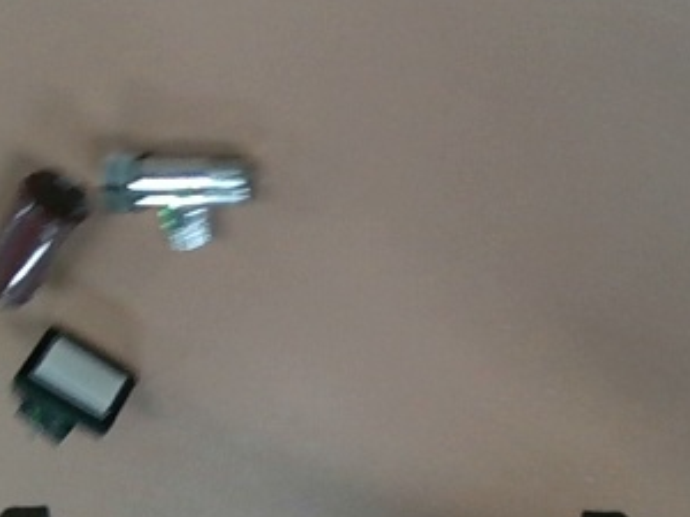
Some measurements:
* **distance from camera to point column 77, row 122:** 36.4 cm
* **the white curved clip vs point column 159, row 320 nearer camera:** white curved clip not found
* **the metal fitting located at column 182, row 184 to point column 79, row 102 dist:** 5.5 cm
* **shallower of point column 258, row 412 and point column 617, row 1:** point column 617, row 1
